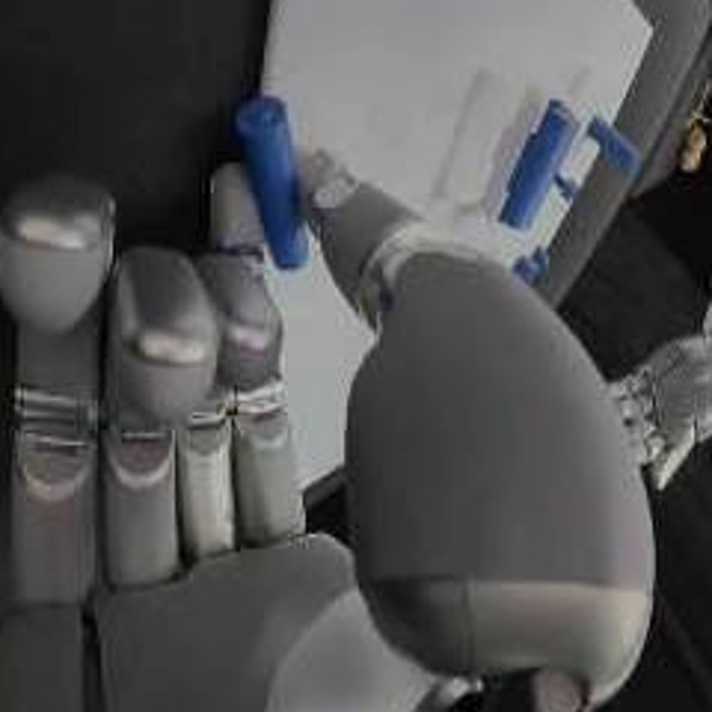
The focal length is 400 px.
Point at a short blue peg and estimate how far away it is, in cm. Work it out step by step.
Pixel: (274, 179)
Endpoints: (257, 99), (291, 271)
Span in the image = √((291 − 257)² + (271 − 99)²) = 175 px
Physical span ≈ 5.4 cm
Distance from the camera = focal length × physical span / span in the image = 400 × 5.4 / 175 = 12.3 cm
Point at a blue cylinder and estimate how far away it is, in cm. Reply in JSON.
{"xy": [541, 161], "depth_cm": 18.1}
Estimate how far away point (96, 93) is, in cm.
8.7
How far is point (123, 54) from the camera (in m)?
0.09
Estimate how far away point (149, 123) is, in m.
0.10
